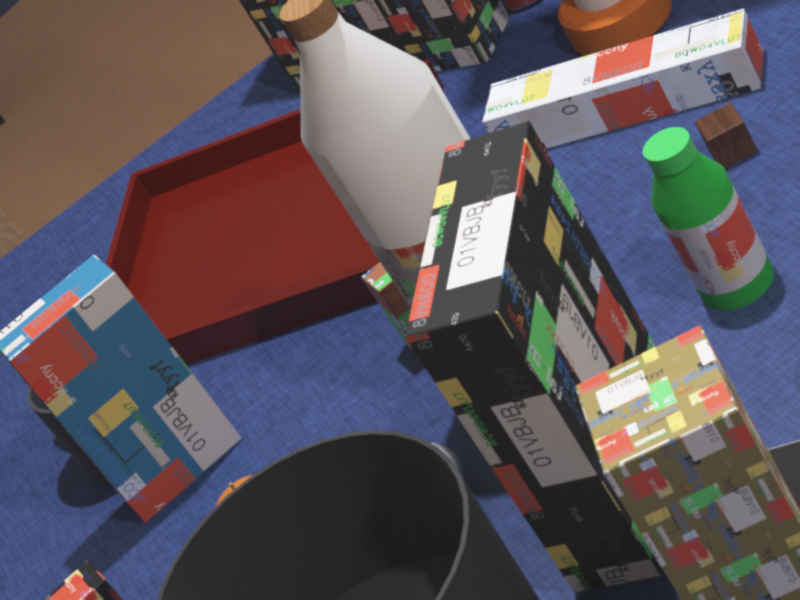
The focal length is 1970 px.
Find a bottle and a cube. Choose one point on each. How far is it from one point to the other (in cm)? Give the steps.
Bottle: pixel (706, 222), depth ≈ 121.2 cm
Cube: pixel (726, 135), depth ≈ 134.9 cm
Gap in the image plane ≈ 7.4 cm
Depth gap = 134.9 - 121.2 = 13.7 cm
Distance = √(gap in the image plane² + depth gap²) = √(7.4² + 13.7²) = 15.6 cm
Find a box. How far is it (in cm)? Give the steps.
Position in the image: (632, 81)
Opposite edges: (486, 128), (760, 46)
Apparent size = √((760 - 486)² + (128 - 46)²) = 286 px
Physical size ≈ 21.1 cm
Distance from the camera = focal length × physical size / apparent size = 1970 × 21.1 / 286 = 145.3 cm
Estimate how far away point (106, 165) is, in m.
3.642
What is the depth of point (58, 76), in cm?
402.2
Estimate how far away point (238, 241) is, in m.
1.593
